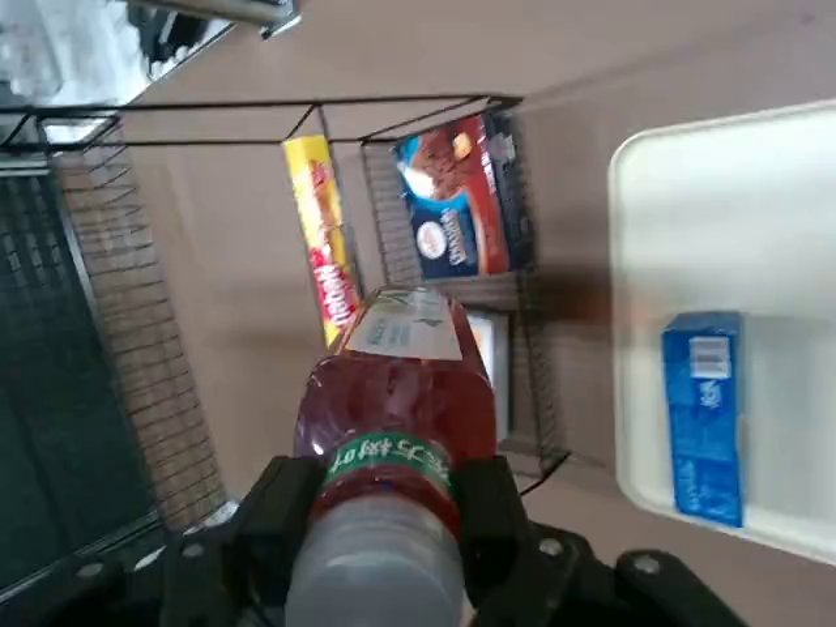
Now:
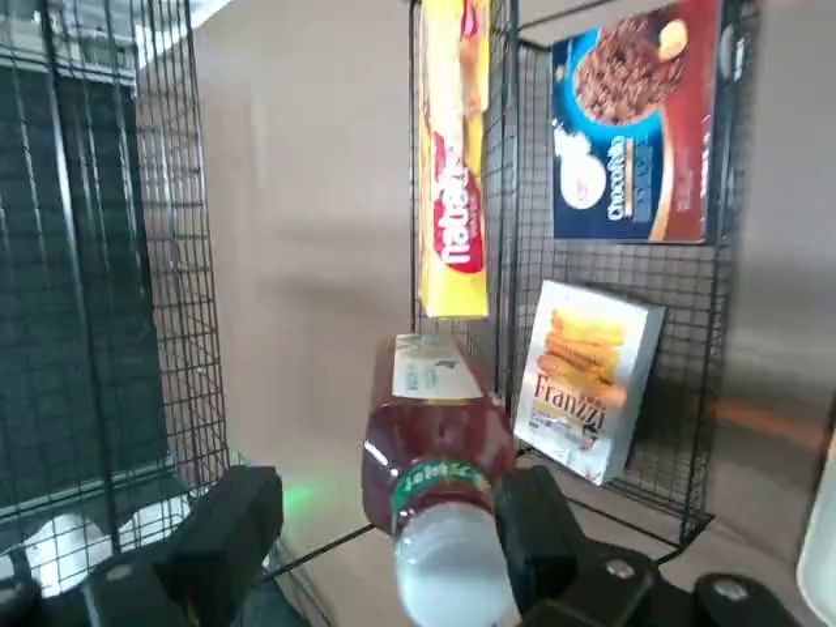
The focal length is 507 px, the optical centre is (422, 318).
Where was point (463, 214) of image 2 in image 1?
[339, 293]
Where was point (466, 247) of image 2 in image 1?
[346, 313]
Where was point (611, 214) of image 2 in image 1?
[452, 261]
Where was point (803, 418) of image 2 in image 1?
[601, 374]
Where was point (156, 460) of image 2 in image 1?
[143, 514]
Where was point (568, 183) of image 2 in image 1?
[423, 240]
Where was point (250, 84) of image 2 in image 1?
[170, 168]
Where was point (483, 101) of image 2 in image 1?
[338, 219]
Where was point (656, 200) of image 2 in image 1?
[476, 249]
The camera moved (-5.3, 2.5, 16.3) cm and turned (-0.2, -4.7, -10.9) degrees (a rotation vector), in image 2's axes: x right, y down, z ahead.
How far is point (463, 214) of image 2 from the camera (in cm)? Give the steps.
Match in image 1: (339, 293)
Lens distortion: small
With the camera's turn undone = (339, 293) rotated by (0.2, 4.7, 10.9) degrees = (387, 280)
Shift in x = 387 − 463 = -76 px
Pixels from centre = 387 − 422 = -35 px
Depth = (focal length × move right − pixels from centre × move ahead) ÷ shift = (507 × (-5.3) − (-35) × 16.3) ÷ (-76) = (-2687.1 − (-570.5)) ÷ (-76) = -2116.6 ÷ (-76) = 27.8 cm
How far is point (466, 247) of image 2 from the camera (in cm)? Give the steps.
Match in image 1: (346, 313)
Lens distortion: small
With the camera's turn undone = (346, 313) rotated by (0.2, 4.7, 10.9) degrees = (390, 301)
Shift in x = 390 − 466 = -76 px
Pixels from centre = 390 − 422 = -32 px
Depth = (focal length × move right − pixels from centre × move ahead) ÷ shift = (507 × (-5.3) − (-32) × 16.3) ÷ (-76) = (-2687.1 − (-521.6)) ÷ (-76) = -2165.5 ÷ (-76) = 28.5 cm
